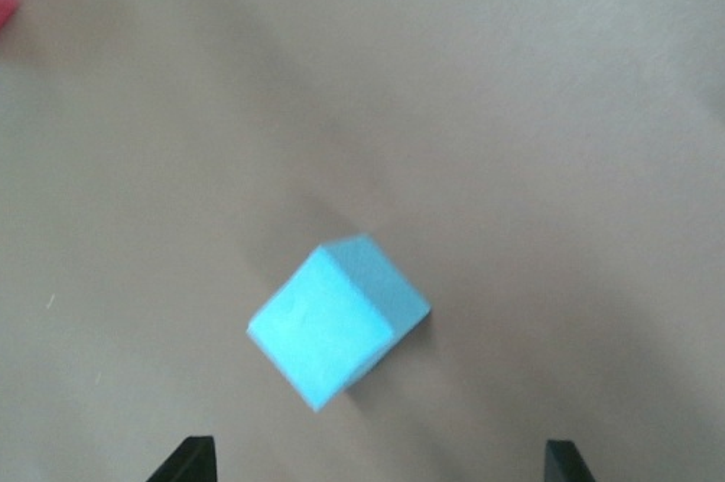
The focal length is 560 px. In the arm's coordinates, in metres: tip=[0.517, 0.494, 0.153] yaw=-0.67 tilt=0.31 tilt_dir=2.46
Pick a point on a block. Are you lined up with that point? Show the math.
Block: at (347, 308)
Going straight down, the gripper lands at: (485, 324)
Offset right in the image ≈ -0.057 m
Offset up in the image ≈ 0.019 m
Image right, in the arm's axes = (cos(yaw), sin(yaw)) = (cos(-0.67), sin(-0.67)) = (0.784, -0.621)
Image up, in the arm's axes = (-sin(yaw), cos(yaw)) = (0.621, 0.784)
Move = offset right × image right + offset up × image up = -0.057 × (0.784, -0.621) + 0.019 × (0.621, 0.784) = (-0.033, 0.050) m
Goal = tip + move = (0.517, 0.494) + (-0.033, 0.050) = (0.484, 0.544) m
Distance to move = √((-0.033)² + 0.050²) = 0.060 m
Lined up (within 0.02 m)? 0.060 ≥ 0.02, so no
